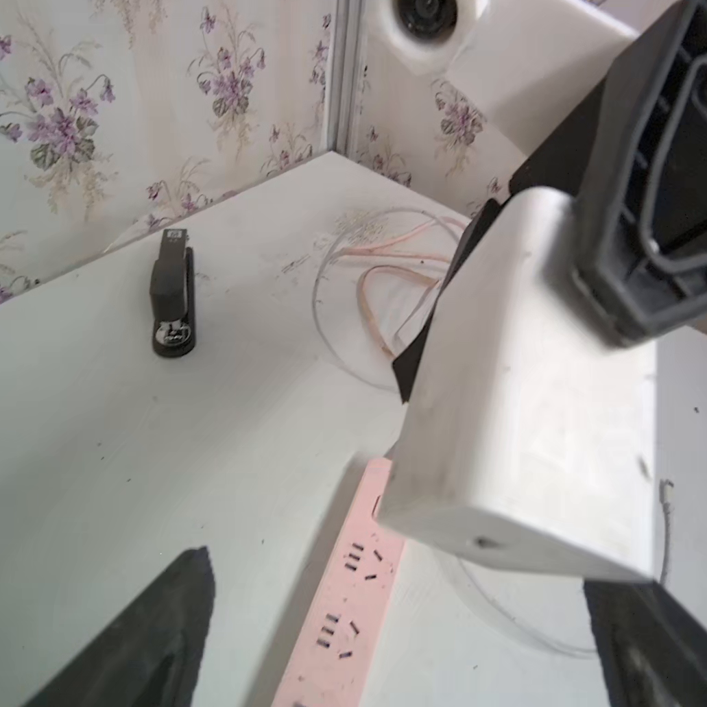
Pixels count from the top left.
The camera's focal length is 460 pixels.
> Turn the image a quarter turn counterclockwise. Which of the white charger block at <523, 483> or the pink power strip would then be further left?
the white charger block
> Which side of the pink power strip, left or right from the camera's view, is nearer to the white charger block at <523, 483> for a hand to reach in?
right
> If I'm facing the camera, should I look to my left or right of the white charger block at <523, 483> to find the pink power strip?
right
> Pulled directly away from the camera, would the white charger block at <523, 483> lead the way ahead of the pink power strip?
no
> If a printer prints this photo starting from its top edge, which of the white charger block at <523, 483> or the pink power strip gets printed first?
the white charger block
